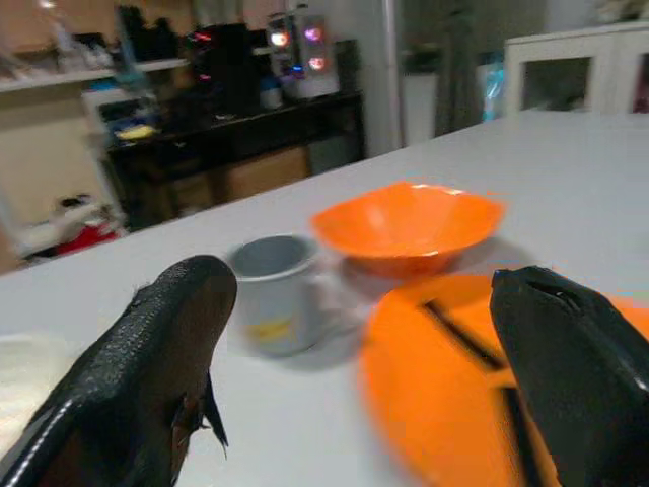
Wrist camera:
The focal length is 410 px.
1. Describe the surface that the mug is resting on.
A white tabletop
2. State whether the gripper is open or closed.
The gripper is open.
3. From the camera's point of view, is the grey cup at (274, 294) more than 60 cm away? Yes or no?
no
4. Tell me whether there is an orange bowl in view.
Yes, there is an orange bowl in view.
